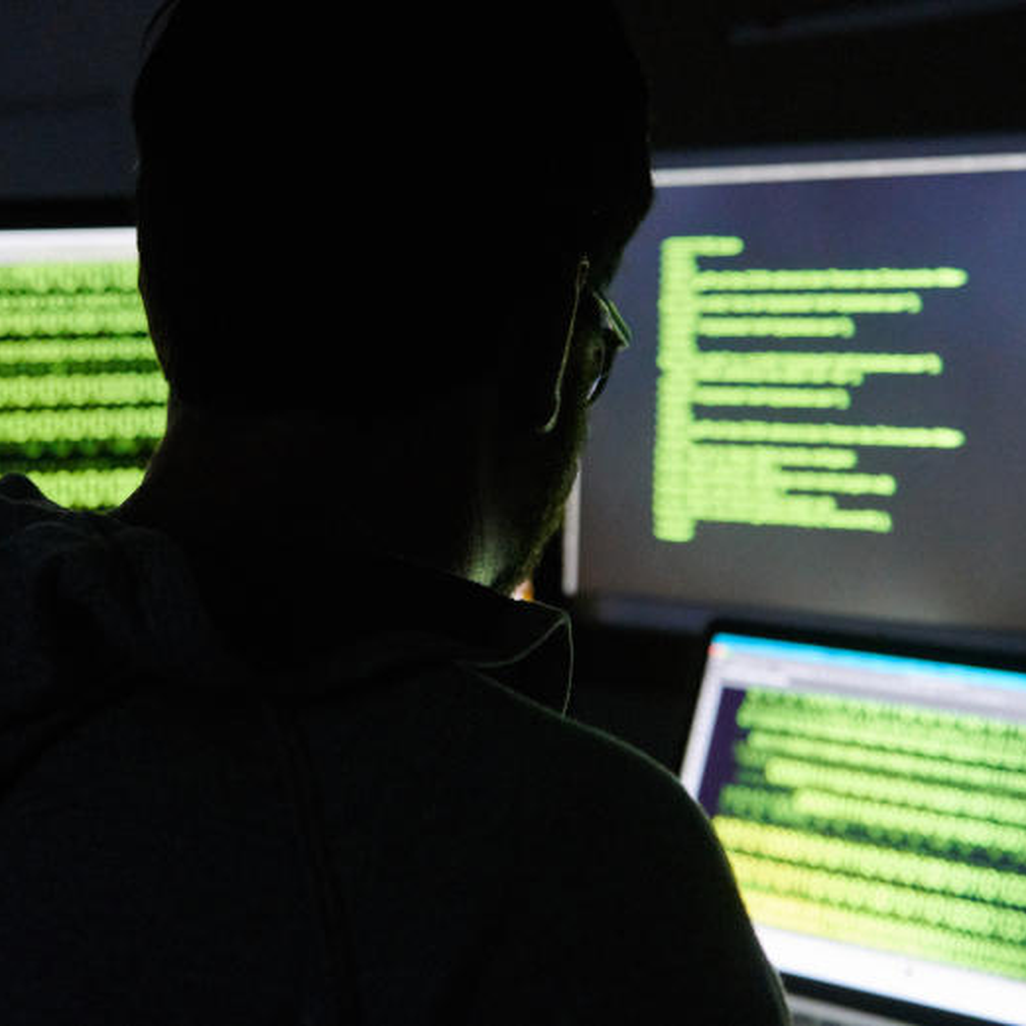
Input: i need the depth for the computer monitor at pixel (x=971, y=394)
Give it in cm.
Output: 104.6 cm or so.
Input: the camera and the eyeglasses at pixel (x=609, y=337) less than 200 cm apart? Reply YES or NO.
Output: YES
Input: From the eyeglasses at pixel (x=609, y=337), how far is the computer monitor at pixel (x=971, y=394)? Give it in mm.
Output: It comes to 316 mm.
